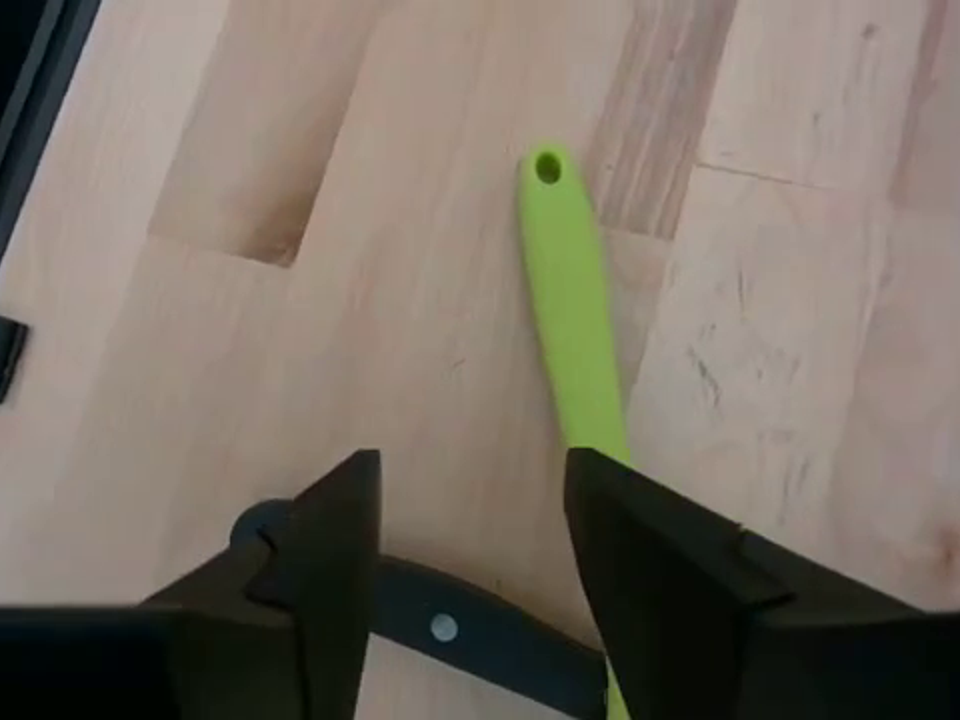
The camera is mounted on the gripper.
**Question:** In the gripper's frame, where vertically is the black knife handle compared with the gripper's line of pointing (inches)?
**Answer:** 1.8 inches down

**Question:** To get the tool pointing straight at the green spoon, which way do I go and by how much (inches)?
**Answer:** 1.0 inches to the right and 0.5 inches up

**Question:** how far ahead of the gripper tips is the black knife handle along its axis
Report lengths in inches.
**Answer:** around 0.5 inches

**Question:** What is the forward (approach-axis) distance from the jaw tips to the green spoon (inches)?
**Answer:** around 1.6 inches

